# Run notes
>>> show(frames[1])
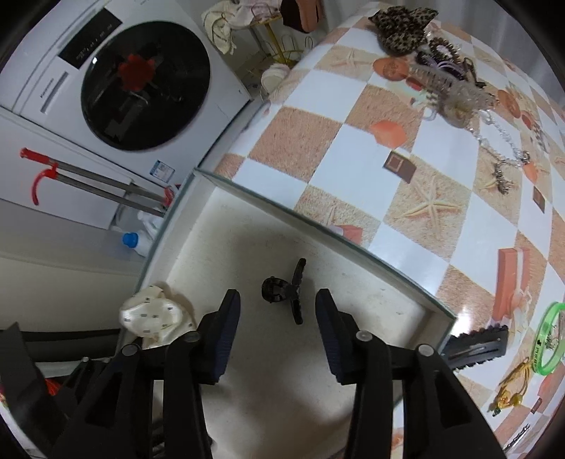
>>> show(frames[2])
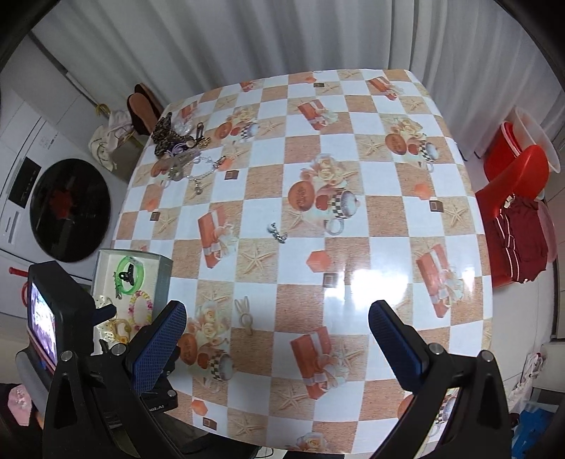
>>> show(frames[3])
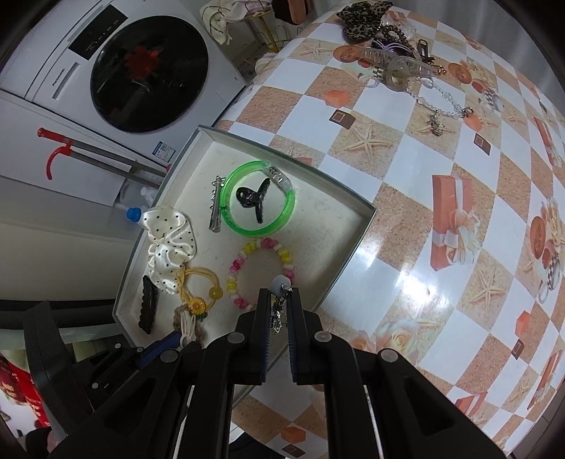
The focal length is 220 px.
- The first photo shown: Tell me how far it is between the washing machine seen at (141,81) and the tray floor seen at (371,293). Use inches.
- 31.6 inches
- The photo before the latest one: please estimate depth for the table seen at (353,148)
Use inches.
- 13.1 inches
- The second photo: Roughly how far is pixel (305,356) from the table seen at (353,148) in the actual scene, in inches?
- 13.1 inches
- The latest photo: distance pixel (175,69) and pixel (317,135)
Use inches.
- 30.9 inches
